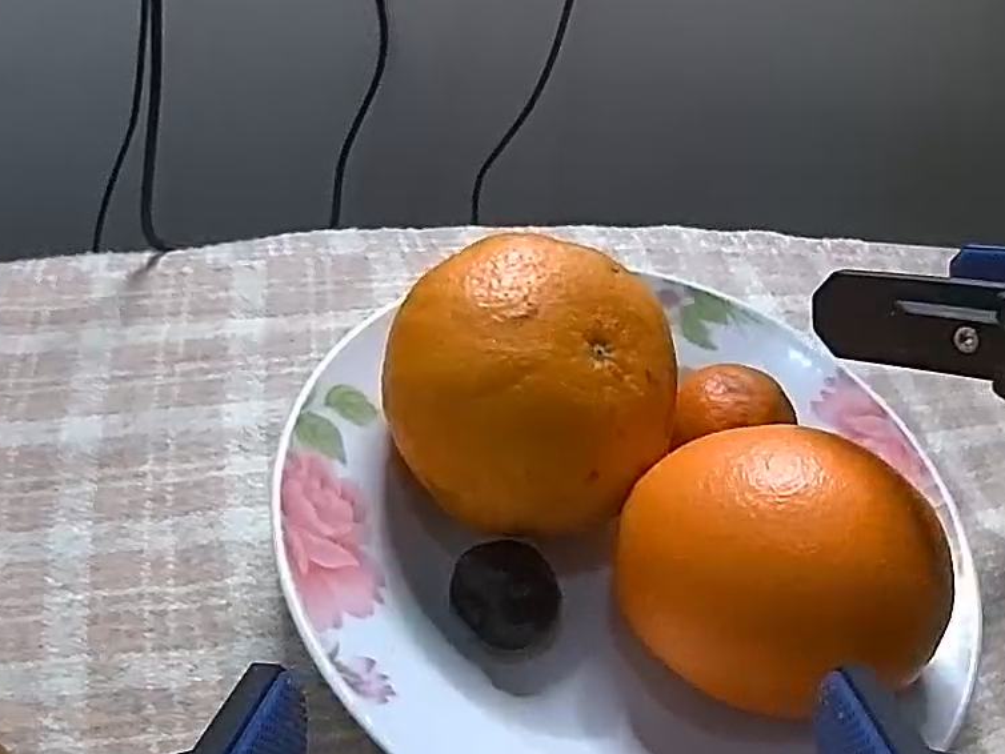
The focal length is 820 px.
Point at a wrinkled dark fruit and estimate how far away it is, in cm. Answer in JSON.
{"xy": [507, 597], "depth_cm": 17.7}
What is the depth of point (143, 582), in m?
0.181
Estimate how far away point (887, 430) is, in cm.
23.1
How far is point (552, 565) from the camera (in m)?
0.201
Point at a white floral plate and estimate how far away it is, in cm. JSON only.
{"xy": [573, 748], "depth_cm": 16.7}
